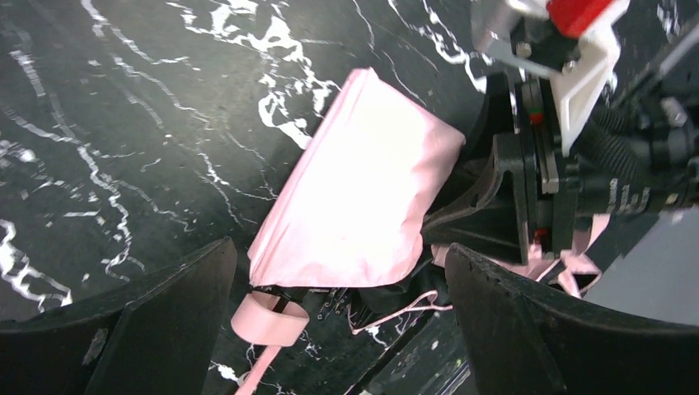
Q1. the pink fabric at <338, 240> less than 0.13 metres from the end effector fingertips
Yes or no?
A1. Yes

